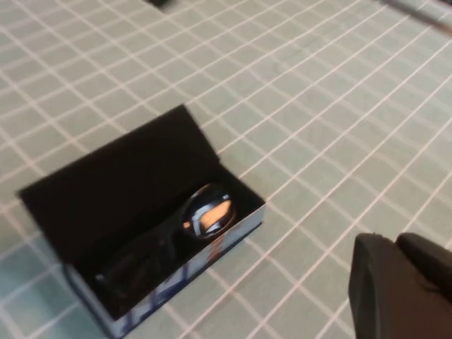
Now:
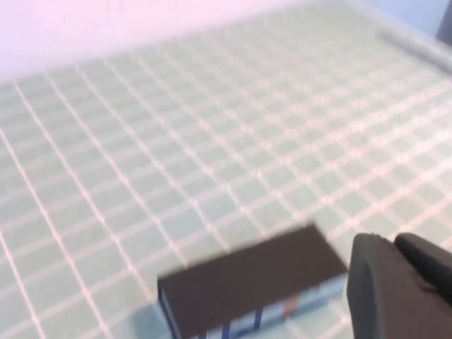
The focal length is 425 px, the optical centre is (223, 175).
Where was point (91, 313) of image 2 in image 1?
out of view
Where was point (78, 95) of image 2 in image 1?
out of view
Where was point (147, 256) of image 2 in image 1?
hidden
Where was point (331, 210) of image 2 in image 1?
[244, 143]
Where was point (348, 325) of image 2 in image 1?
[267, 258]
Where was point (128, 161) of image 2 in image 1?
[10, 114]
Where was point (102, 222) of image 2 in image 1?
out of view
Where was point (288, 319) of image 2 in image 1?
[206, 263]
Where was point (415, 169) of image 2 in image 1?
[326, 89]
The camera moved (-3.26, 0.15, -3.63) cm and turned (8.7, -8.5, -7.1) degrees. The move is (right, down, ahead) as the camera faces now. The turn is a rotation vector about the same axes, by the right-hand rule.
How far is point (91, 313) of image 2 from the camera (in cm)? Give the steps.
In image 1: out of view, so can't triangulate
Estimated depth ~ 39.0 cm
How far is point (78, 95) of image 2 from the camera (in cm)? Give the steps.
In image 1: out of view, so can't triangulate
Estimated depth ~ 63.1 cm
